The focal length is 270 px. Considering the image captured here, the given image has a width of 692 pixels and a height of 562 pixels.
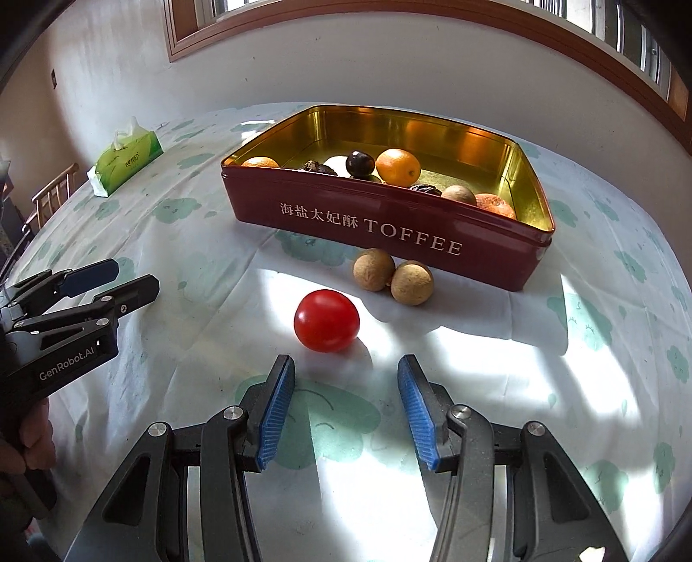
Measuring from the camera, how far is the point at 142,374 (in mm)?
123

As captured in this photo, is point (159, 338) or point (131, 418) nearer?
point (131, 418)

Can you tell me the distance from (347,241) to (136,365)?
164 mm

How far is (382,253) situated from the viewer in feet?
0.480

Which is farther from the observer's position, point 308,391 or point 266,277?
point 266,277

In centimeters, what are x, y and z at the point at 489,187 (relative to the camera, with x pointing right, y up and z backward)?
(14.9, 10.9, -22.9)

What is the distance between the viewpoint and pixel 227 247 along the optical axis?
184 mm

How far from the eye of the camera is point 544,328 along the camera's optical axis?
0.438ft

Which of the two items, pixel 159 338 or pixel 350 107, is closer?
pixel 159 338

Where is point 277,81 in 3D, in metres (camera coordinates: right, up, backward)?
(-0.176, 0.552, -0.514)

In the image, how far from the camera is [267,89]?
53.9 cm

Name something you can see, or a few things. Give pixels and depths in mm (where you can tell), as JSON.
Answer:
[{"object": "orange", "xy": [398, 167], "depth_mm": 199}, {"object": "red tomato", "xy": [327, 320], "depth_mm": 118}, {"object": "tablecloth", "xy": [498, 368], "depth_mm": 122}, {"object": "brown fruit", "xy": [459, 195]}, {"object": "toffee tin", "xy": [389, 229], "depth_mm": 157}, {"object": "wrinkled dark fruit", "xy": [320, 167]}]

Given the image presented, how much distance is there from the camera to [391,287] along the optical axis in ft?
0.470

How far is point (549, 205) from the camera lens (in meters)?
0.216

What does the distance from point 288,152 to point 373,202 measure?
0.541ft

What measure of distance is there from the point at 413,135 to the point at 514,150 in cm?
11.5

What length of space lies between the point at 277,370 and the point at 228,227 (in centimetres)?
14.4

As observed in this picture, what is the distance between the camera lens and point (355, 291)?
156 mm
